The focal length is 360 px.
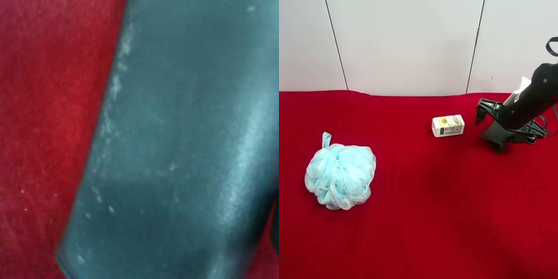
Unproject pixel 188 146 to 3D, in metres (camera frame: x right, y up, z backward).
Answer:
(0.017, -0.002, -0.120)

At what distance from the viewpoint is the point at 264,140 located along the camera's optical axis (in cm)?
11.5

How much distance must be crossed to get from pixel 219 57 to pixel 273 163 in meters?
0.04

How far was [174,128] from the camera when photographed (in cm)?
12.3

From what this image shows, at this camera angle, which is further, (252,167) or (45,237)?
(45,237)

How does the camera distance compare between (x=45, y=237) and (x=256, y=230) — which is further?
(x=45, y=237)

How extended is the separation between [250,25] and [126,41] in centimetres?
4.5

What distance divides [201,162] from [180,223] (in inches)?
0.90

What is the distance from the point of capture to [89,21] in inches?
6.41

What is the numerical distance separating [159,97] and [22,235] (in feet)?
0.34

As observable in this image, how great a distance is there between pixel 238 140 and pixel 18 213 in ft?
0.39

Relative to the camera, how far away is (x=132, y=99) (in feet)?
0.43

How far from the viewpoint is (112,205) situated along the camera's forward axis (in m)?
0.13

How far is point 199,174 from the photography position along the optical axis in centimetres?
11.9

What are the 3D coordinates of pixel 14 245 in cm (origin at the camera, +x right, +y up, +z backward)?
(-6.2, -5.3, -18.0)

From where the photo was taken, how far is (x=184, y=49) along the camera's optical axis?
12.1 centimetres

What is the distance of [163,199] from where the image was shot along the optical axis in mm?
124

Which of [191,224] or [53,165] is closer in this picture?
[191,224]

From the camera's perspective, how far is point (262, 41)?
0.365ft

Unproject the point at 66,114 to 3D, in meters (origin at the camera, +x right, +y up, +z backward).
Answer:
(-0.035, 0.012, -0.169)
